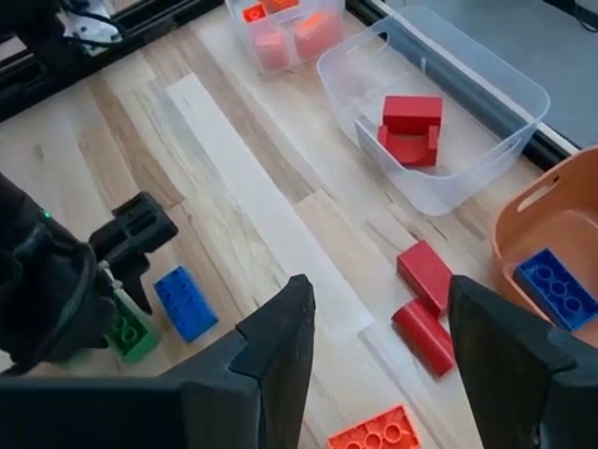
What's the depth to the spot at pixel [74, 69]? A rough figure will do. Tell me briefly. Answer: Around 60 centimetres.
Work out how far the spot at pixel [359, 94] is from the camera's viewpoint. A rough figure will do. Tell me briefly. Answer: Approximately 48 centimetres.
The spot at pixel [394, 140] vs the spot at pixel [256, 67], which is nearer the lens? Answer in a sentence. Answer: It looks like the spot at pixel [394, 140] is nearer.
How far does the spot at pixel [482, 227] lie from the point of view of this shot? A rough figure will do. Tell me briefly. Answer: 37 centimetres or so.
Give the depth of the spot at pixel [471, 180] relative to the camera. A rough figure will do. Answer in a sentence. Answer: The camera is 35 centimetres from the spot at pixel [471, 180].
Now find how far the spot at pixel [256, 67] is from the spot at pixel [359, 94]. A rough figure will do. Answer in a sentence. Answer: They're about 15 centimetres apart.
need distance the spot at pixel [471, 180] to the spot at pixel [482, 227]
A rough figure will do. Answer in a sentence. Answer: That's roughly 5 centimetres.
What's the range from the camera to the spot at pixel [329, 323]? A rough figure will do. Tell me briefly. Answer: Roughly 36 centimetres from the viewpoint.
